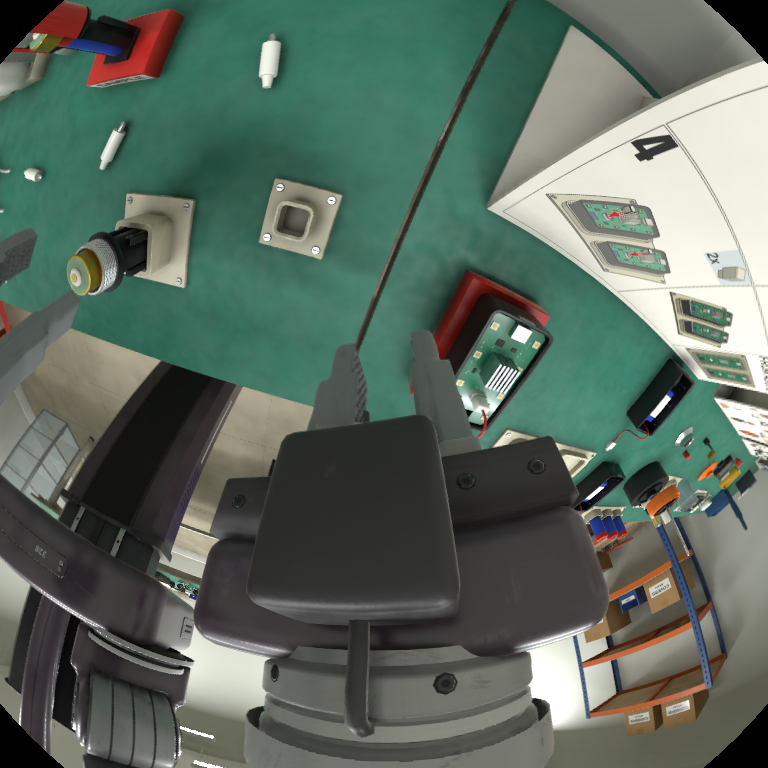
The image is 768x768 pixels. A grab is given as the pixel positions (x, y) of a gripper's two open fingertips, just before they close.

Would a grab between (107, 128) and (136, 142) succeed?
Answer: Yes

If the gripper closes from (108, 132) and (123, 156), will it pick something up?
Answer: Yes

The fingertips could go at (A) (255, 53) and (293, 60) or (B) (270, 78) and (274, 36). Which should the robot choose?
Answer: A

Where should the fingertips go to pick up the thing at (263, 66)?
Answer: [[248, 65], [296, 59]]

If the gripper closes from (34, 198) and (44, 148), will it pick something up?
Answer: Yes

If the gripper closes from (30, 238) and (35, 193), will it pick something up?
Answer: No

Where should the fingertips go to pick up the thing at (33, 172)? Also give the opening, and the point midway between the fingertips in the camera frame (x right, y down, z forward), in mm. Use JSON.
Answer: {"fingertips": [[34, 187], [39, 158]], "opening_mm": 33, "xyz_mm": [-365, -222, 97]}

